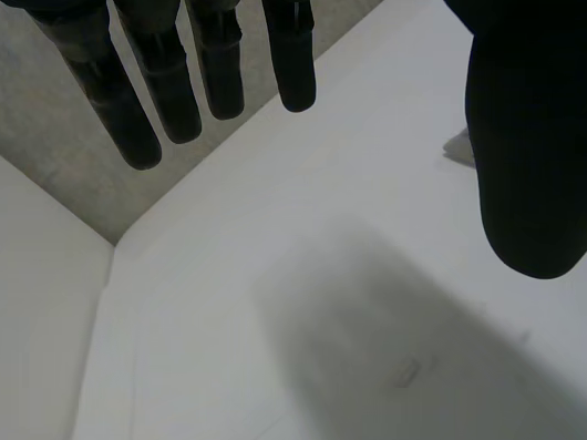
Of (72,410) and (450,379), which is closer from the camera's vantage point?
(450,379)

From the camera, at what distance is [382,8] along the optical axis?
2.188 ft

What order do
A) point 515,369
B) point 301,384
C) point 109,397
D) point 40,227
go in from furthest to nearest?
point 40,227 → point 109,397 → point 301,384 → point 515,369

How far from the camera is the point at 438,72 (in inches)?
15.50

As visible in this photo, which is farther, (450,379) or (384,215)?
(384,215)

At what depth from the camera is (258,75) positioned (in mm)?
691

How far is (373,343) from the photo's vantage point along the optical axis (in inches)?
8.98

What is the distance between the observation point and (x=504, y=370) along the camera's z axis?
17.6 centimetres

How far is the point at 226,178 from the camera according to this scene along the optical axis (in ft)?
1.852

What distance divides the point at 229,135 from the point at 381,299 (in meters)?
0.523

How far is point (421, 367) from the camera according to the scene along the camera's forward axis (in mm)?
200

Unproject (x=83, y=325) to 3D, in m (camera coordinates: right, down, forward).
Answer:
(-0.237, 0.119, 0.484)

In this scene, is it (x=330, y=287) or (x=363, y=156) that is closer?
(x=330, y=287)

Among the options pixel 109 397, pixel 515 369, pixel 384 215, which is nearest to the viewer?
pixel 515 369

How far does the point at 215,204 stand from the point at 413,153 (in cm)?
27.0

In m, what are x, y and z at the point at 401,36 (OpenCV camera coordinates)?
(0.129, -0.219, 0.522)

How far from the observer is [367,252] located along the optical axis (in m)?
0.283

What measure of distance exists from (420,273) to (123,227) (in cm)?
59.3

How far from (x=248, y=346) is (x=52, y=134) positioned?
1.712ft

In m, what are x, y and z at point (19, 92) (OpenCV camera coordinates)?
(-0.384, -0.179, 0.608)

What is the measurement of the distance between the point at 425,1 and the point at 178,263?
1.446 feet

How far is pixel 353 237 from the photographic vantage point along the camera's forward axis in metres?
0.303

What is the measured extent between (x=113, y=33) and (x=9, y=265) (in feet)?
1.143
